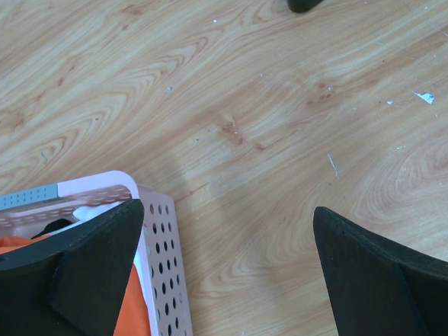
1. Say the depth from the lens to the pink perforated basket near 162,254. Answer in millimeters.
229 millimeters.
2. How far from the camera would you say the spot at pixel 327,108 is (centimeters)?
Somewhere near 26.2 centimeters.
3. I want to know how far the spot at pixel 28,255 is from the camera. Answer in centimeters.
7.9 centimeters or so.
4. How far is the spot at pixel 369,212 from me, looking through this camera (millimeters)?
It's 241 millimeters away.
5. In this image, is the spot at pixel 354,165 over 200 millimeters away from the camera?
yes
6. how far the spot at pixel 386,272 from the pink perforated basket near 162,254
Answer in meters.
Around 0.180 meters.
